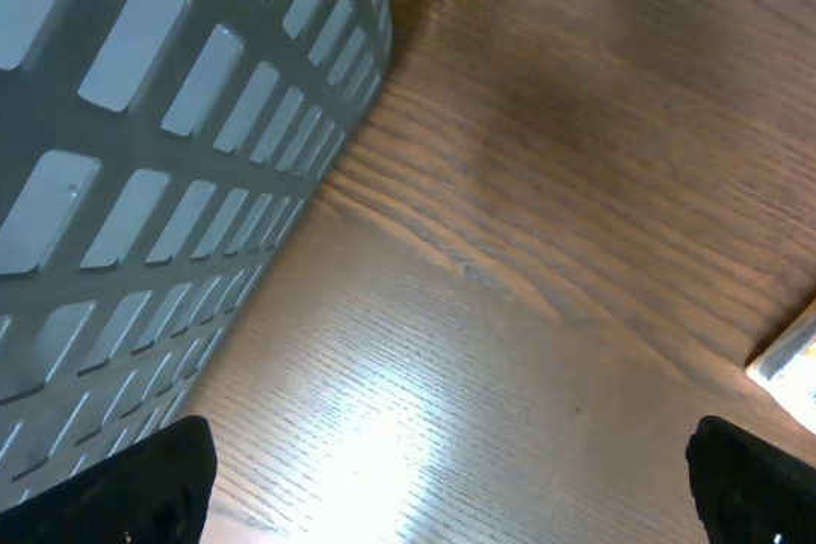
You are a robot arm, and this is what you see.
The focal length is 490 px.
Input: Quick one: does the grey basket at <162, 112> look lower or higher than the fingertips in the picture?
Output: The grey basket at <162, 112> is higher in the picture.
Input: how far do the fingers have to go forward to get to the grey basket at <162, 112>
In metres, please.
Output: I'd say 0.036 metres.
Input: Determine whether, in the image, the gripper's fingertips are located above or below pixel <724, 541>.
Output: In the image, the gripper's fingertips are above pixel <724, 541>.
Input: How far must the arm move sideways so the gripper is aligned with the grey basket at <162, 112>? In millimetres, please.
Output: It's 59 millimetres to the left.
